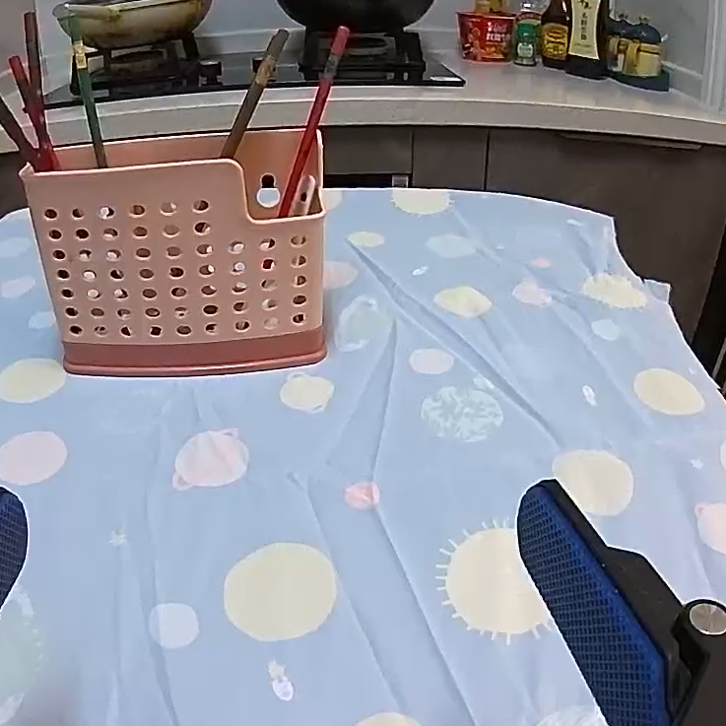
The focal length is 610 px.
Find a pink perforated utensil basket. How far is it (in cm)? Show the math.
Location: (168, 263)
Edges: (43, 266), (322, 245)
Size in pixels = √((322 - 43)² + (266 - 245)²) = 280 px
Physical size ≈ 17.9 cm
Depth = focal length · physical size / size in pixels = 610 · 17.9 / 280 = 39.0 cm
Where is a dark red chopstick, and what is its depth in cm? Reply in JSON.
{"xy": [338, 45], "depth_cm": 37.3}
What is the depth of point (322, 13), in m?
1.00
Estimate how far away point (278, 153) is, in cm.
39.4
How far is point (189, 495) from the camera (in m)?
0.32
